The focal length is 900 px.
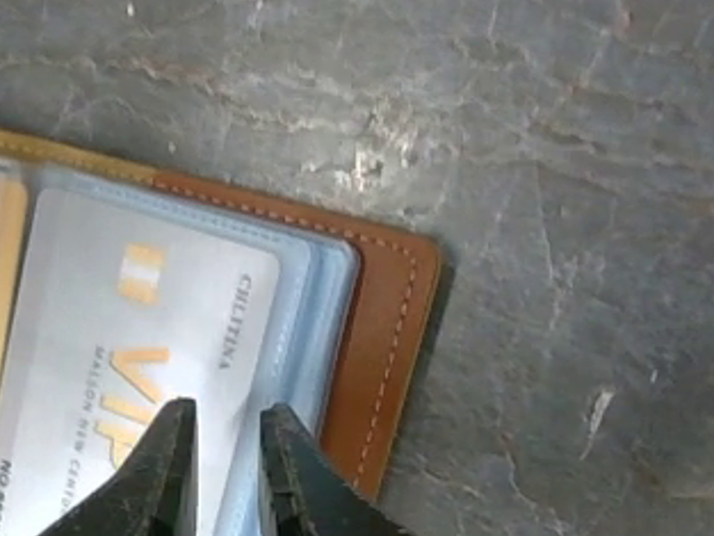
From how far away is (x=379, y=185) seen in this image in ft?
0.54

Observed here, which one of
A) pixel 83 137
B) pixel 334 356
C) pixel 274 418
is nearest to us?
pixel 274 418

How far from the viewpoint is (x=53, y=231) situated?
17.4 centimetres

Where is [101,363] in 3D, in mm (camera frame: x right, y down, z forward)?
(-50, 19, 171)

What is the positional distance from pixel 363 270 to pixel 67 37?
3.17 inches

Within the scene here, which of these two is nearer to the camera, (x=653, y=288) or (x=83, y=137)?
(x=653, y=288)

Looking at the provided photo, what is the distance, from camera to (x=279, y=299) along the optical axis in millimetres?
160

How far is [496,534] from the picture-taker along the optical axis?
15.9 centimetres

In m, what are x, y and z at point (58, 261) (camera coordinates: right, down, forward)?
(-0.060, -0.001, 0.174)

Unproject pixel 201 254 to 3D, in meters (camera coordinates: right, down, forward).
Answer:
(-0.029, -0.002, 0.164)

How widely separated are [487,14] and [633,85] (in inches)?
1.05

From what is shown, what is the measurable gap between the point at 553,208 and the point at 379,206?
3.0 centimetres

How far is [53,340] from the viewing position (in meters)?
0.17

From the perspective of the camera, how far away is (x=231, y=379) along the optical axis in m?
0.16

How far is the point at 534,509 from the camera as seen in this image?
15.7cm

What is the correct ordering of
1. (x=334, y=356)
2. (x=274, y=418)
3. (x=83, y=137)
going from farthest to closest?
(x=83, y=137) > (x=334, y=356) > (x=274, y=418)

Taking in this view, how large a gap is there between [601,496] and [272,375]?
0.195ft

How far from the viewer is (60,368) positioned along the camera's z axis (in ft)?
0.57

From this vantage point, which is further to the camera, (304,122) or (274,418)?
(304,122)

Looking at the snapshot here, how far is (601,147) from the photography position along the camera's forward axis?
0.15 meters

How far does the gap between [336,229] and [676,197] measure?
56 mm

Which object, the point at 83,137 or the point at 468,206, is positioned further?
the point at 83,137
